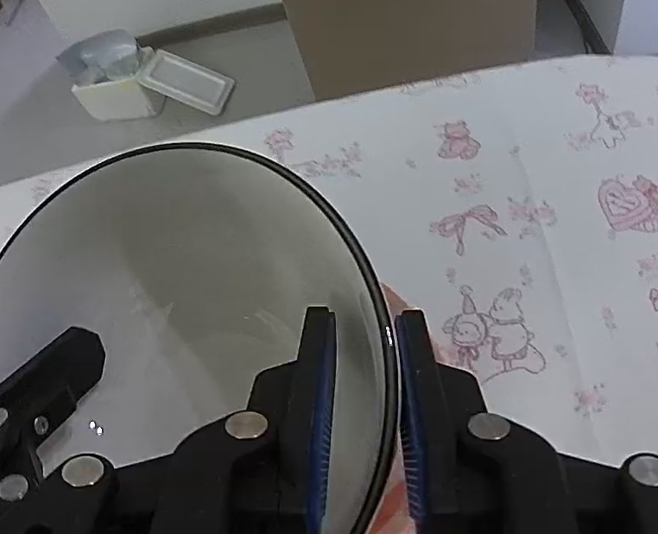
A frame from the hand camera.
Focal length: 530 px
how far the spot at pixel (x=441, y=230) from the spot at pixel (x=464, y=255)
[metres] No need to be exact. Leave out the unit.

0.02

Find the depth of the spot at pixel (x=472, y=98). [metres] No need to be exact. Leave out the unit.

0.31

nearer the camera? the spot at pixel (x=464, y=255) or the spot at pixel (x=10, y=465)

spot at pixel (x=10, y=465)

